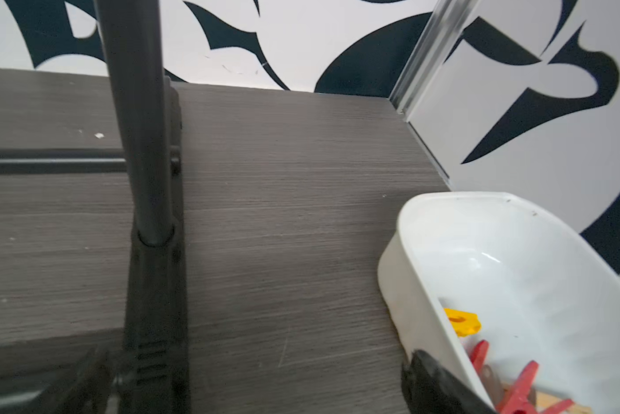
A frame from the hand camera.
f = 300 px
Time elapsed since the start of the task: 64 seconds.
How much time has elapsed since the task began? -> 64 seconds.
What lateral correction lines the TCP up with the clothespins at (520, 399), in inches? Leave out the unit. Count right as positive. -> +6.6
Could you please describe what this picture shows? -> The picture shows a white plastic container holding red and yellow clothespins on a grey wood-grain surface, beside a dark tubular frame and in front of white panels with dark curved designs.
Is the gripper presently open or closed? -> The gripper is open.
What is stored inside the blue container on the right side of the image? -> The container is white, not blue; it holds clothespins.
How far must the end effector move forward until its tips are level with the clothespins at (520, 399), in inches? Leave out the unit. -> 2.3
